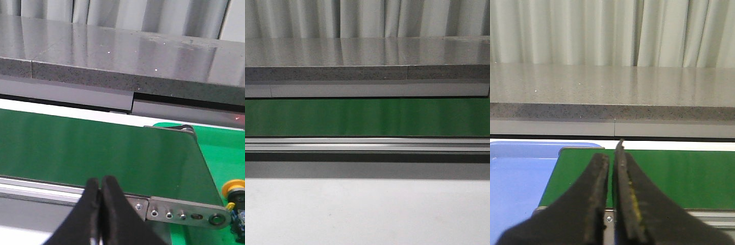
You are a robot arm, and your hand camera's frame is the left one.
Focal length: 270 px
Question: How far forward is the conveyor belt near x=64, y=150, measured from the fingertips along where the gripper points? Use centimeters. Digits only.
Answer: 19

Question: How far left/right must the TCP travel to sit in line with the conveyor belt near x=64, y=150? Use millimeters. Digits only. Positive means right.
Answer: -46

